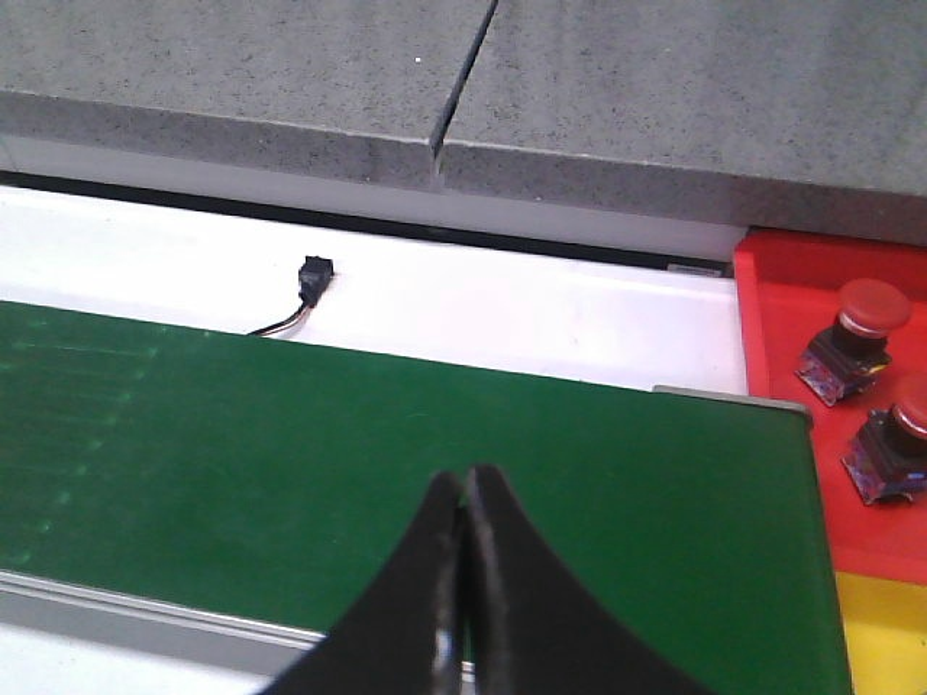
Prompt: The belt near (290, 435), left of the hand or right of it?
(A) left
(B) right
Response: (A)

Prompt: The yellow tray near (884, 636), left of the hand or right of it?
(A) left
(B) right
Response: (B)

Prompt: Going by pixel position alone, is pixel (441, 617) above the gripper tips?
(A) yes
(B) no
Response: (B)

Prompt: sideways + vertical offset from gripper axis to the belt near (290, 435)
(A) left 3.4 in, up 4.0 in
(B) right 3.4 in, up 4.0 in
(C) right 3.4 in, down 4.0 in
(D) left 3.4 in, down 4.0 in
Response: (D)

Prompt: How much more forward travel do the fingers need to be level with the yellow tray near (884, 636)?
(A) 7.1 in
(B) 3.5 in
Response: (A)

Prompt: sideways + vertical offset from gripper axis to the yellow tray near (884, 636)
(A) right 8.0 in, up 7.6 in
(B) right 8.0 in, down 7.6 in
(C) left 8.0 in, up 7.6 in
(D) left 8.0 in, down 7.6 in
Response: (B)

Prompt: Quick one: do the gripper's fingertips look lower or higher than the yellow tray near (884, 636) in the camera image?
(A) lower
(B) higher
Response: (B)

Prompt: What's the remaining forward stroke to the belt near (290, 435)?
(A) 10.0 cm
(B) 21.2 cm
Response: (B)

